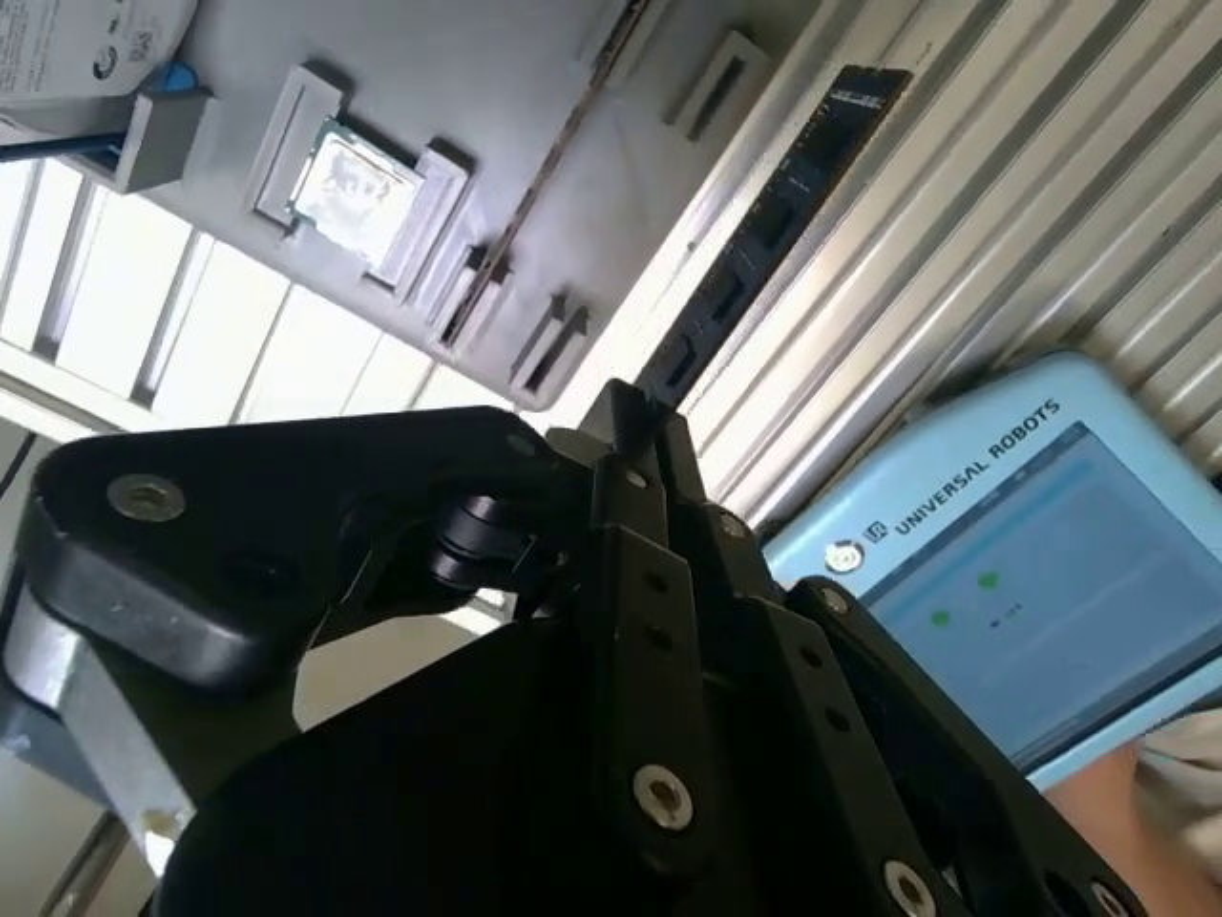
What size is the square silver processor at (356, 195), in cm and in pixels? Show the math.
Real span ≈ 3.7 cm
Opposite edges: (307, 164), (402, 224)
Apparent span = √((402 - 307)² + (224 - 164)²) = 112 px
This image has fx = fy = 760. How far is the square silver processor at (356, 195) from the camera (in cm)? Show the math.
Depth = focal length × real span / apparent span = 760 × 3.7 / 112 = 25.1 cm
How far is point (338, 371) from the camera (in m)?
0.316
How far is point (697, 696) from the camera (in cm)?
7.6
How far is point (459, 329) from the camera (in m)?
0.277
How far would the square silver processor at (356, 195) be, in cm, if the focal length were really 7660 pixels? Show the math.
Depth = focal length × real span / apparent span = 7660 × 3.7 / 112 = 253.1 cm
